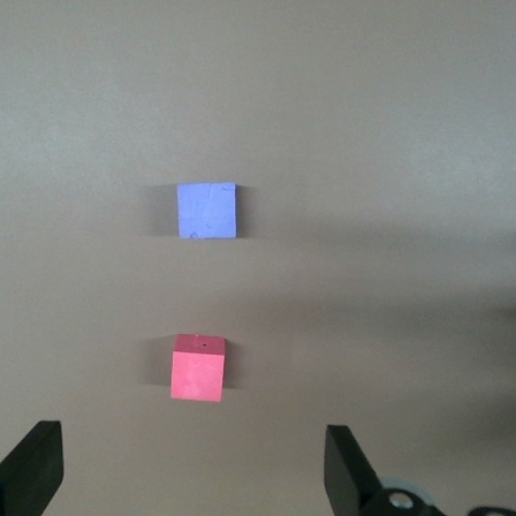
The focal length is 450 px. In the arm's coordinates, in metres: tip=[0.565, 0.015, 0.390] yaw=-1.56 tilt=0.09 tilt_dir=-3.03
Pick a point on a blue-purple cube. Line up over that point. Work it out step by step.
Blue-purple cube: at (207, 211)
Spot straight below the gripper: (211, 276)
Gap right in the picture ≈ -0.001 m
Gap up in the picture ≈ 0.081 m
Picture right, in the arm's axes = (cos(yaw), sin(yaw)) = (cos(-1.56), sin(-1.56)) = (0.011, -1.000)
Picture up, in the arm's axes = (-sin(yaw), cos(yaw)) = (1.000, 0.011)
Move = gap right * picture right + gap up * picture up = -0.001 * (0.011, -1.000) + 0.081 * (1.000, 0.011) = (0.081, 0.002) m
Goal = tip + move = (0.565, 0.015) + (0.081, 0.002) = (0.646, 0.017) m
Length of the move = sqrt(0.081^2 + 0.002^2) = 0.081 m
Already lined up (within 0.02 m)? 0.081 >= 0.02, so no
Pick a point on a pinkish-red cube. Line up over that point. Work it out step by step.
Pinkish-red cube: at (196, 372)
Spot straight below the gripper: (211, 276)
Gap right in the picture ≈ -0.020 m
Gap up in the picture ≈ -0.104 m
Picture right, in the arm's axes = (cos(yaw), sin(yaw)) = (cos(-1.56), sin(-1.56)) = (0.011, -1.000)
Picture up, in the arm's axes = (-sin(yaw), cos(yaw)) = (1.000, 0.011)
Move = gap right * picture right + gap up * picture up = -0.020 * (0.011, -1.000) + (-0.104) * (1.000, 0.011) = (-0.104, 0.019) m
Goal = tip + move = (0.565, 0.015) + (-0.104, 0.019) = (0.461, 0.034) m
Length of the move = sqrt((-0.104)^2 + 0.019^2) = 0.106 m
Already lined up (within 0.02 m)? 0.106 >= 0.02, so no
